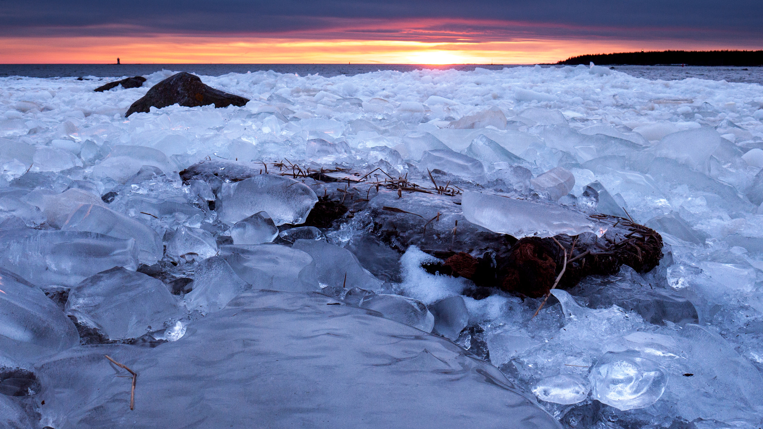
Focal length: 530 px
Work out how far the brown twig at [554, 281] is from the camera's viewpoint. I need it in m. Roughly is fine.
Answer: The camera is 1.2 m from the brown twig at [554, 281].
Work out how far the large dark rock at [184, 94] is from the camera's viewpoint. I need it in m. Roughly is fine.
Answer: The camera is 4.7 m from the large dark rock at [184, 94].
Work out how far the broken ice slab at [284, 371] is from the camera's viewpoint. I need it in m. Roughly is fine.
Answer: The camera is 0.8 m from the broken ice slab at [284, 371].
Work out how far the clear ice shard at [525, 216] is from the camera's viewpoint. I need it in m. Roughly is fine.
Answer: The camera is 1.2 m from the clear ice shard at [525, 216].
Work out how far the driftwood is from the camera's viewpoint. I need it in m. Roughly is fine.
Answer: The camera is 1.3 m from the driftwood.
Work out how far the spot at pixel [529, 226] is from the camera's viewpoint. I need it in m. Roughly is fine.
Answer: The camera is 1.2 m from the spot at pixel [529, 226].
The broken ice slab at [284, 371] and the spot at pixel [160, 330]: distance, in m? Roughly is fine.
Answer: Estimated: 0.4 m.
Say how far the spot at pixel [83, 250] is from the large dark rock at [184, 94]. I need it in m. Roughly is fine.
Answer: ~3.8 m
